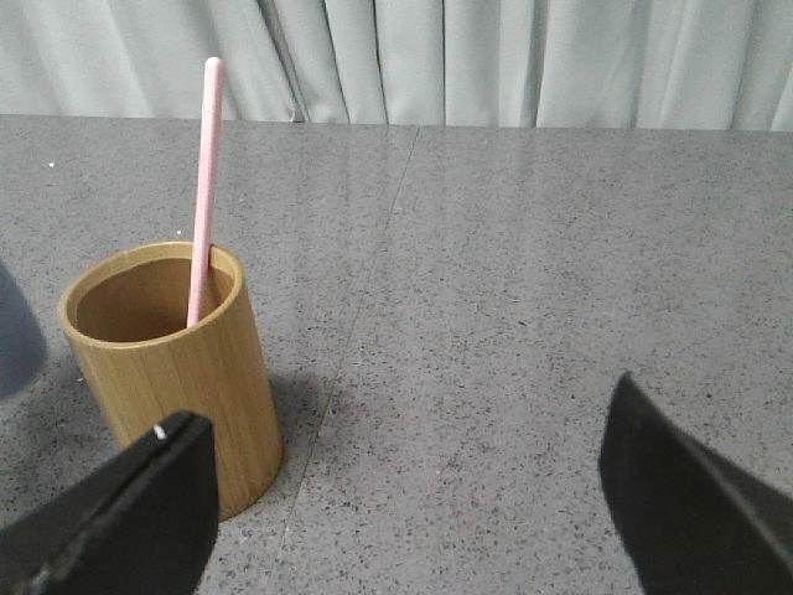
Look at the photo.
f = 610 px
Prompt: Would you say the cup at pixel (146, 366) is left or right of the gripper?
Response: left

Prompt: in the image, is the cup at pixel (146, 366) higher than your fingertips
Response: yes

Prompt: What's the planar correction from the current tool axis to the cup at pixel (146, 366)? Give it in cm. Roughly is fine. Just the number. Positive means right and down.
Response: -11, 5

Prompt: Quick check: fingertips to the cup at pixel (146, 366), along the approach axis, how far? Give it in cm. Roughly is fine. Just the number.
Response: 13

